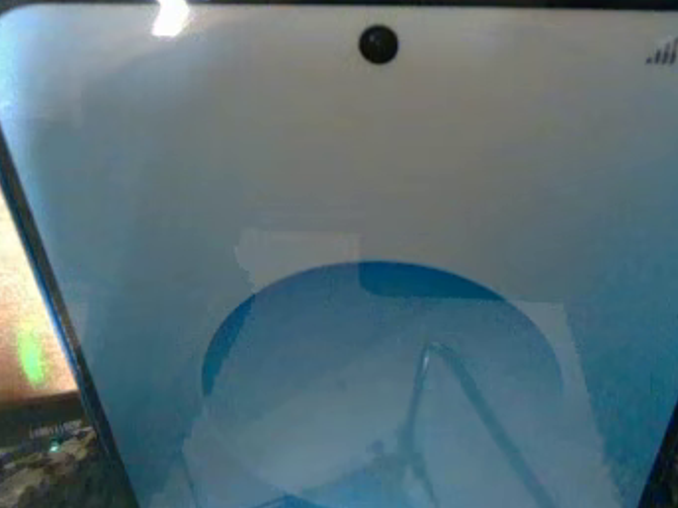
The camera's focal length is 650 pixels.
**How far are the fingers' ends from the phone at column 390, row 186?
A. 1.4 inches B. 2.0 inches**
B.

